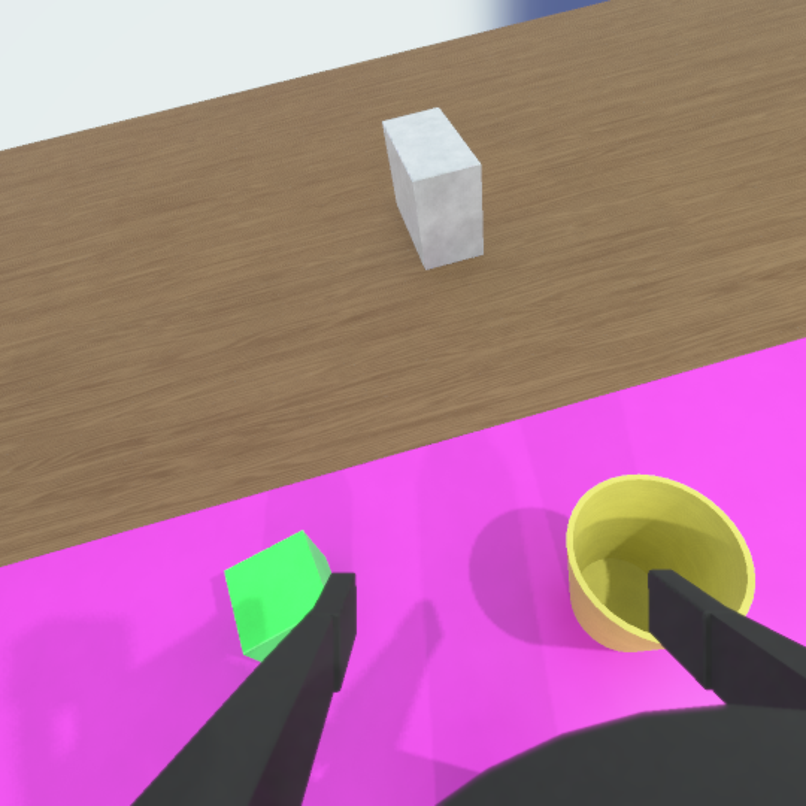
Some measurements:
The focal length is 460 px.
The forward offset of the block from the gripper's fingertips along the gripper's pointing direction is 0.12 m.
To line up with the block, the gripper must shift left.
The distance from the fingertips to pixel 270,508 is 0.26 m.
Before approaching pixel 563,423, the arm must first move 0.09 m right and 0.05 m up.
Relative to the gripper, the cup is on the right.
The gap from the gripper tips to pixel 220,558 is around 0.27 m.
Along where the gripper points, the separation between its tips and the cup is 0.13 m.
